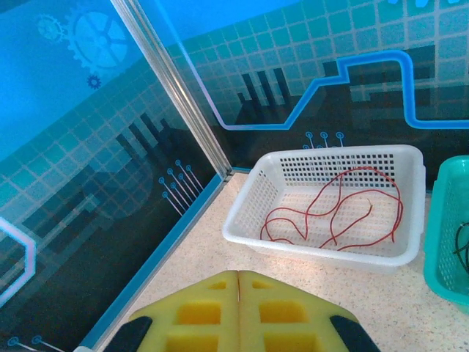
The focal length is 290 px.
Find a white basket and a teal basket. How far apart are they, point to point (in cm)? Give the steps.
White basket: pixel (286, 179), depth ≈ 71.7 cm
Teal basket: pixel (447, 278), depth ≈ 40.8 cm
Difference in the image plane ≈ 22.8 cm
Depth difference = 71.7 - 40.8 = 30.9 cm
Straight-line distance = √(difference in the image plane² + depth difference²) = √(22.8² + 30.9²) = 38.4 cm
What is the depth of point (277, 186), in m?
0.72
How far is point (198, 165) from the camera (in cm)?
89.2
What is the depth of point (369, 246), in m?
0.54
